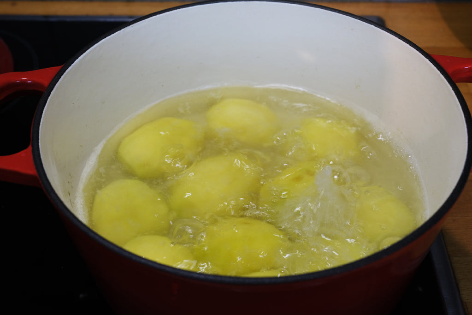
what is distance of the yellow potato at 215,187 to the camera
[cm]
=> 44.2 cm.
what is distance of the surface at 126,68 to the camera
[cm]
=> 50.6 cm.
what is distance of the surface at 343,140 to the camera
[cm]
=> 49.0 cm.
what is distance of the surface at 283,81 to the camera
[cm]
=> 55.5 cm.
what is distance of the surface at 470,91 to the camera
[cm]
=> 55.6 cm.
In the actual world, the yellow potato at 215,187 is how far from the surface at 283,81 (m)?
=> 0.151 m.
